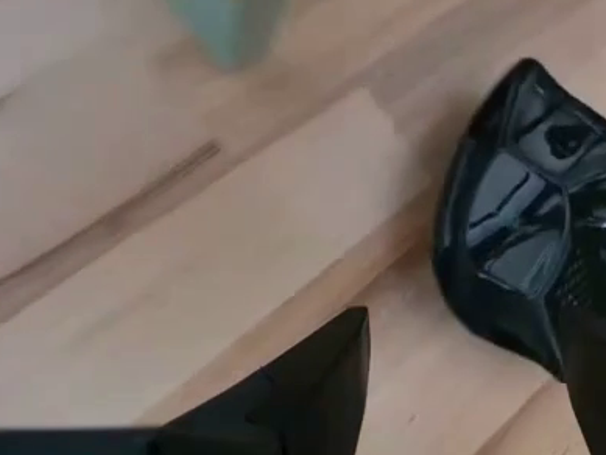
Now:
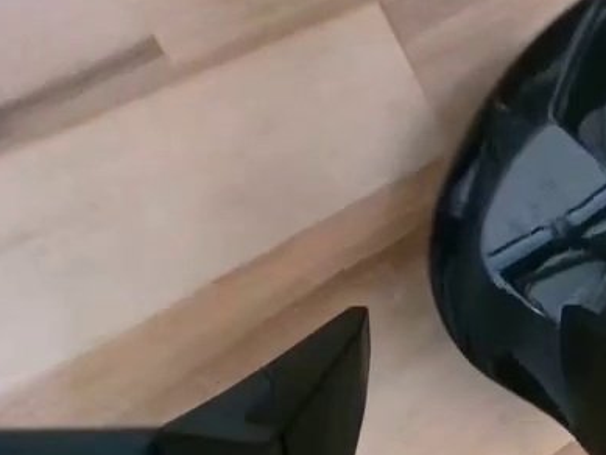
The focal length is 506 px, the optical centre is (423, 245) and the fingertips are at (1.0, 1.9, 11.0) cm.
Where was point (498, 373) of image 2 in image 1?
[492, 334]
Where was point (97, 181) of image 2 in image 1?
[190, 247]
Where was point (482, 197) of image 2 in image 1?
[464, 208]
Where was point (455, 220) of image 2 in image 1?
[447, 229]
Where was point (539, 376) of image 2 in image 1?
[518, 333]
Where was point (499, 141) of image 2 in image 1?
[471, 165]
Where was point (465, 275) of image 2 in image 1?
[457, 273]
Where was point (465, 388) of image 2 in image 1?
[466, 352]
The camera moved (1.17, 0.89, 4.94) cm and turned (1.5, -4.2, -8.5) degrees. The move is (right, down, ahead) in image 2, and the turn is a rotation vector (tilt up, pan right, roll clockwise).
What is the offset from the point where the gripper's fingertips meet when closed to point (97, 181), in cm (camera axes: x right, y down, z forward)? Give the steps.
In image 1: (190, 247)
Lens distortion: small
Without the rotation = (190, 247) rotated by (-1.5, 4.2, 8.5) degrees = (235, 229)
Shift in x = 235 − 97 = 138 px
Pixels from centre = 235 − 423 = -188 px
Depth = (focal length × move right − pixels from centre × move ahead) / shift = (506 × 1.17 − (-188) × 4.94) / 138 = (592.02 − (-928.72)) / 138 = 1520.74 / 138 = 11.0 cm
Right of the camera = (x − centre x) × depth / focal length = (97 − 423) × 11.0 / 506 = -7.1 cm
Down from the camera = (y − centre y) × depth / focal length = (181 − 245) × 11.0 / 506 = -1.4 cm
From the fingertips = (right, down, depth) − fingertips = (-7.1, -1.4, 11.0) − (1.0, 1.9, 11.0) = (-8.1, -3.3, 0.0) cm
Between the fingers? no
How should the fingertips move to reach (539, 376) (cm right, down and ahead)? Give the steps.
In image 1: (518, 333)
Lens distortion: small
Without the rotation = (518, 333) rotated by (-1.5, 4.2, 8.5) degrees = (542, 364)
Shift in y = 364 − 376 = -12 px
Pixels from centre = 364 − 245 = 119 px
Depth = (focal length × move down − pixels from centre × move ahead) / shift = (506 × 0.89 − 119 × 4.94) / (-12) = (450.34 − 587.86) / (-12) = -137.52 / (-12) = 11.5 cm
Right of the camera = (x − centre x) × depth / focal length = (539 − 423) × 11.5 / 506 = 2.6 cm
Down from the camera = (y − centre y) × depth / focal length = (376 − 245) × 11.5 / 506 = 3.0 cm
From the fingertips = (right, down, depth) − fingertips = (2.6, 3.0, 11.5) − (1.0, 1.9, 11.0) = (1.6, 1.1, 0.5) cm
Between the fingers? maybe
